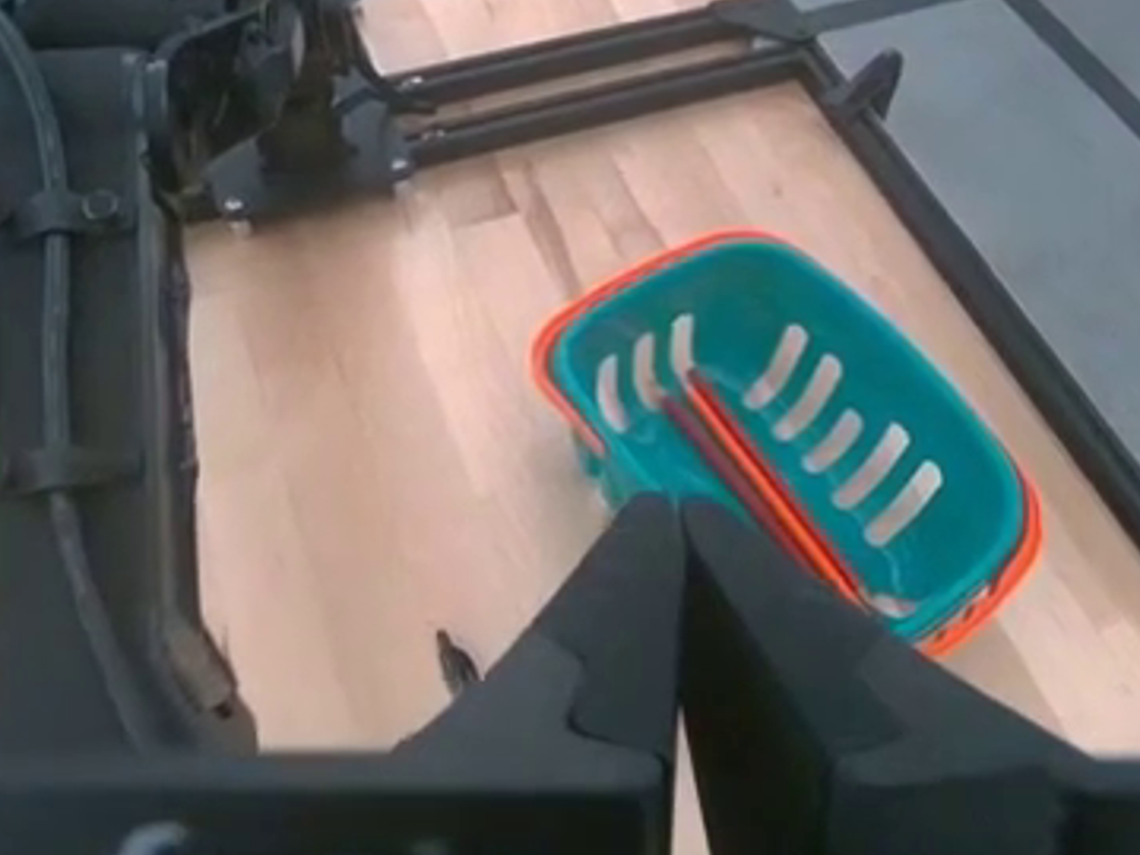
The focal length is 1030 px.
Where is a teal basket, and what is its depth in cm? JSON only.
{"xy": [872, 438], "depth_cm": 56.0}
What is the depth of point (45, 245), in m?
0.250
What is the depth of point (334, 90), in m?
0.651
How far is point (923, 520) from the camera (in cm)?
54.0
